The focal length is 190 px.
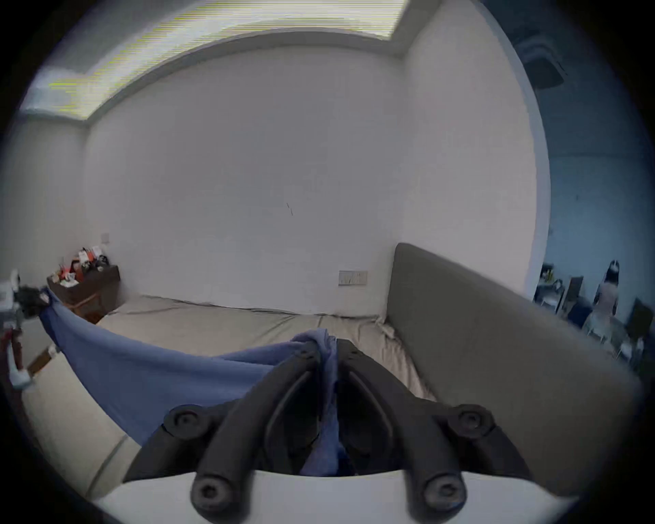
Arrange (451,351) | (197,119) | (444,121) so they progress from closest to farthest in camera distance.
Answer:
(451,351) < (444,121) < (197,119)

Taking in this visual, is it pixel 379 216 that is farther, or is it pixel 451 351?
pixel 379 216

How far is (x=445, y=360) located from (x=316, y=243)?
2.957 feet

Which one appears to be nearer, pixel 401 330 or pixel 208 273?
pixel 401 330

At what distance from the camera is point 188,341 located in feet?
2.618

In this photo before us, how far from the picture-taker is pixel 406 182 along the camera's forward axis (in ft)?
3.549

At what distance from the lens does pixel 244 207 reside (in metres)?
1.068

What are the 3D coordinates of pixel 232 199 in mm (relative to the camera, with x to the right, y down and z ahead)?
(-577, -382, 1049)

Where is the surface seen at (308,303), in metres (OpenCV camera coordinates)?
(-0.121, 0.266, 1.249)

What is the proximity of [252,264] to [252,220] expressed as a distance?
275 millimetres

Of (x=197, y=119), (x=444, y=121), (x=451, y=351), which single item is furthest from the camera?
(x=197, y=119)

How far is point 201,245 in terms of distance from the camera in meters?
1.103

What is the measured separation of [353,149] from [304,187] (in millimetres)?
373

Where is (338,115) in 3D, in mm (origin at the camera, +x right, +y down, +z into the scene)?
(68, -890, 959)

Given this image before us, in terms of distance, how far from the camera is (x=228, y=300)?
1211mm

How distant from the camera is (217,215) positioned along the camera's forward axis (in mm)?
1064

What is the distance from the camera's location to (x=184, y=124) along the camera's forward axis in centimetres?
87.0

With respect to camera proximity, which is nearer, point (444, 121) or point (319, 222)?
point (444, 121)

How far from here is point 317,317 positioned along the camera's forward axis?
123.3cm

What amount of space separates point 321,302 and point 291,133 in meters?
1.074

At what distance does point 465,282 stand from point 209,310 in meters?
1.416

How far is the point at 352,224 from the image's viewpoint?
113.7 cm

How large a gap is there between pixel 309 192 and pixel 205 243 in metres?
0.749
